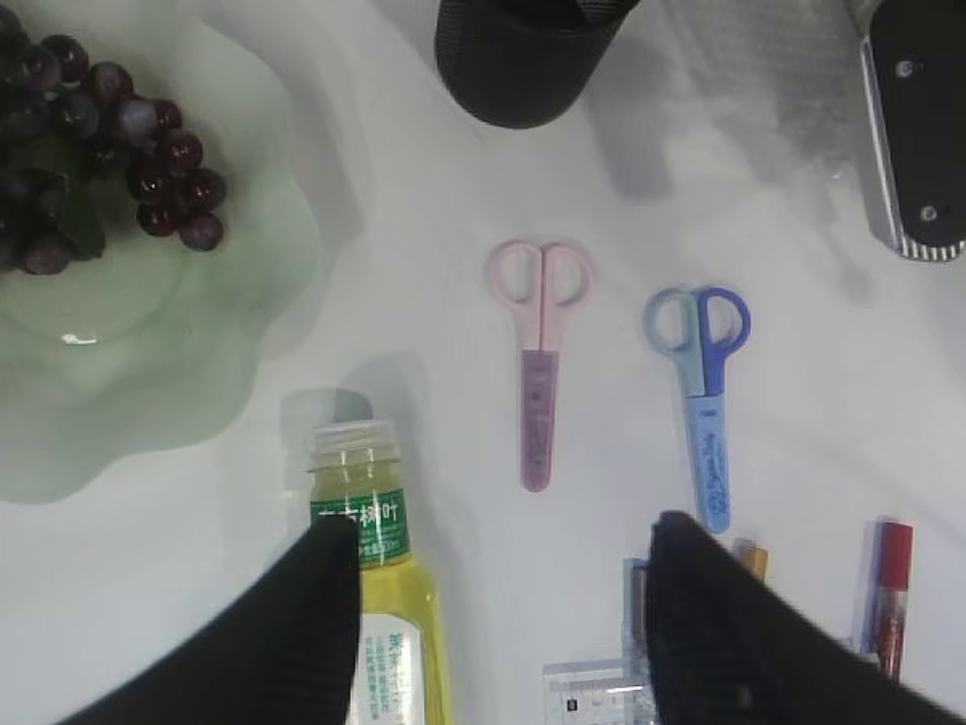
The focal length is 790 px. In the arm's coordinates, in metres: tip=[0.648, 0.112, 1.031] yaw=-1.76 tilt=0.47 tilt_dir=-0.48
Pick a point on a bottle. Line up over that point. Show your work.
Bottle: pixel (399, 719)
Where the gripper would land: (418, 469)
Offset right in the picture ≈ -0.009 m
Offset up in the picture ≈ -0.092 m
Picture right, in the arm's axes = (cos(yaw), sin(yaw)) = (cos(-1.76), sin(-1.76)) = (-0.188, -0.982)
Picture up, in the arm's axes = (-sin(yaw), cos(yaw)) = (0.982, -0.188)
Move = offset right × picture right + offset up × picture up = -0.009 × (-0.188, -0.982) + (-0.092) × (0.982, -0.188) = (-0.089, 0.026) m
Target = tip + move = (0.648, 0.112) + (-0.089, 0.026) = (0.559, 0.138) m
Length of the move = √((-0.089)² + 0.026²) = 0.093 m
Lined up to begin with (within 0.02 m)? 0.093 ≥ 0.02, so no
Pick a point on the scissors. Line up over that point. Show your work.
Scissors: pixel (699, 354)
Where the gripper would land: (418, 469)
Offset right in the picture ≈ 0.141 m
Offset up in the picture ≈ 0.058 m
Picture right, in the arm's axes = (cos(yaw), sin(yaw)) = (cos(-1.76), sin(-1.76)) = (-0.188, -0.982)
Picture up, in the arm's axes = (-sin(yaw), cos(yaw)) = (0.982, -0.188)
Move = offset right × picture right + offset up × picture up = 0.141 × (-0.188, -0.982) + 0.058 × (0.982, -0.188) = (0.030, -0.149) m
Target = tip + move = (0.648, 0.112) + (0.030, -0.149) = (0.678, -0.037) m
Length of the move = √(0.030² + (-0.149)²) = 0.152 m
Lined up to begin with (within 0.02 m)? 0.152 ≥ 0.02, so no
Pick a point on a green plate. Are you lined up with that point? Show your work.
Green plate: pixel (124, 354)
Where the gripper would land: (418, 469)
Offset right in the picture ≈ -0.133 m
Offset up in the picture ≈ 0.053 m
Picture right, in the arm's axes = (cos(yaw), sin(yaw)) = (cos(-1.76), sin(-1.76)) = (-0.188, -0.982)
Picture up, in the arm's axes = (-sin(yaw), cos(yaw)) = (0.982, -0.188)
Move = offset right × picture right + offset up × picture up = -0.133 × (-0.188, -0.982) + 0.053 × (0.982, -0.188) = (0.077, 0.121) m
Target = tip + move = (0.648, 0.112) + (0.077, 0.121) = (0.725, 0.233) m
Length of the move = √(0.077² + 0.121²) = 0.143 m
Lined up (within 0.02 m)? 0.143 ≥ 0.02, so no
